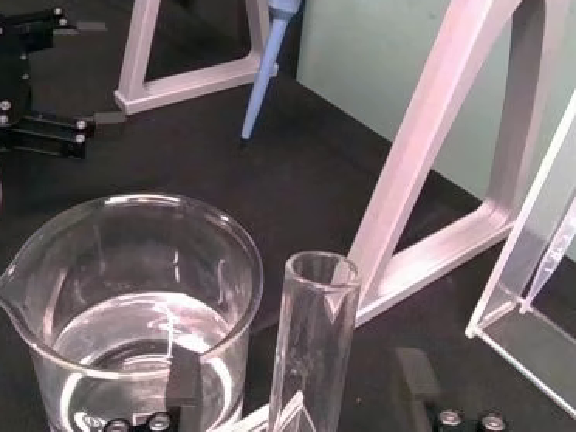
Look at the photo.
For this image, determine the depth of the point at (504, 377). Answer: 35.8 cm.
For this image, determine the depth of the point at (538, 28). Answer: 31.6 cm.
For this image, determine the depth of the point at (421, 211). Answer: 47.2 cm.
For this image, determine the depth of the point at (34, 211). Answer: 42.1 cm.
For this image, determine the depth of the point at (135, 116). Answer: 52.5 cm.
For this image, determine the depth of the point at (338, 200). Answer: 47.5 cm.
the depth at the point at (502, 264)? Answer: 33.9 cm.
